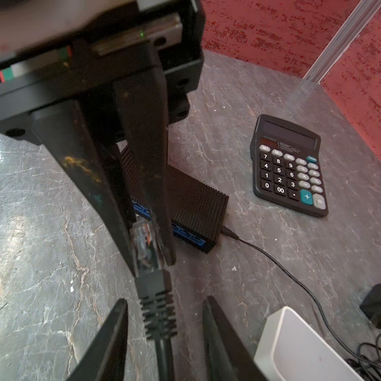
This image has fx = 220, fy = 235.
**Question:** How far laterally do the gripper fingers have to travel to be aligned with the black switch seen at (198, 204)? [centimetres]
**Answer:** right 4.4 cm

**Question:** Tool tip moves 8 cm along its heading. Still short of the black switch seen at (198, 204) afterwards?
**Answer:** yes

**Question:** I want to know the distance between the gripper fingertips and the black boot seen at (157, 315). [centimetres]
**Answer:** 1.5 cm

